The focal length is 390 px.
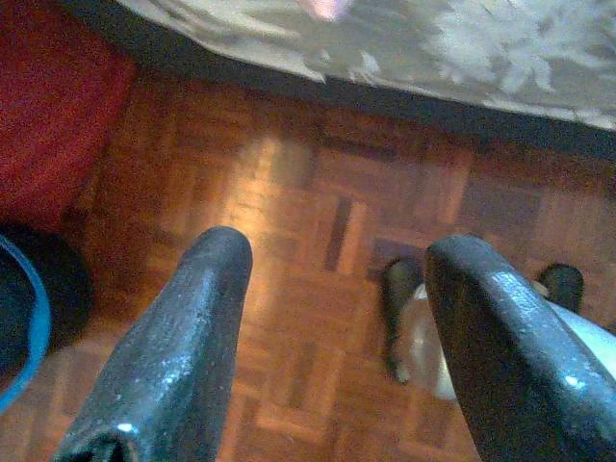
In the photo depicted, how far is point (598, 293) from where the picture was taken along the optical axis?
2.060ft

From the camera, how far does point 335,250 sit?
67.1 cm

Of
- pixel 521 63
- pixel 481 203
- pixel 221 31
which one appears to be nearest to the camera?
pixel 521 63

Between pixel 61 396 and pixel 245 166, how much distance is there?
0.564 meters

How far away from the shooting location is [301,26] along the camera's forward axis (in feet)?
1.226

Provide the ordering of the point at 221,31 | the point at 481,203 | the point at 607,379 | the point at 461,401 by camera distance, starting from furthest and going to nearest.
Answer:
the point at 481,203
the point at 221,31
the point at 461,401
the point at 607,379

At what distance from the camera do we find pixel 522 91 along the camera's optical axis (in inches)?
16.22

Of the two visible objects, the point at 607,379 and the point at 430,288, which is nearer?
the point at 607,379

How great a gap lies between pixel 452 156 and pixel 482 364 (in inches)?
24.67

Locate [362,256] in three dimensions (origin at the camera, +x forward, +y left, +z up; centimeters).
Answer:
(66.5, -9.4, -4.6)

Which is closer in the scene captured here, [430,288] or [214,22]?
[430,288]

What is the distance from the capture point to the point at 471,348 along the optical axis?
0.077 metres

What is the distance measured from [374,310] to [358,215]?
16.6cm

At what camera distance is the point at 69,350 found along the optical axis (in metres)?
0.731

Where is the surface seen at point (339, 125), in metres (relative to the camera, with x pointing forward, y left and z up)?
(0.661, -0.054, 0.178)

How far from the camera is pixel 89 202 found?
716 mm

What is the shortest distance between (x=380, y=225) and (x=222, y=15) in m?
0.402

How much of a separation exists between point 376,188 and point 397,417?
39.6 cm

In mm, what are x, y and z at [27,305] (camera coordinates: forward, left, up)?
(515, 373, -101)

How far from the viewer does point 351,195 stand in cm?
66.4

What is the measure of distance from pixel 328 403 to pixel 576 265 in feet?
1.571

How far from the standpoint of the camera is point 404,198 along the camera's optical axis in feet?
2.149

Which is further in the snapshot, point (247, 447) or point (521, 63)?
point (247, 447)
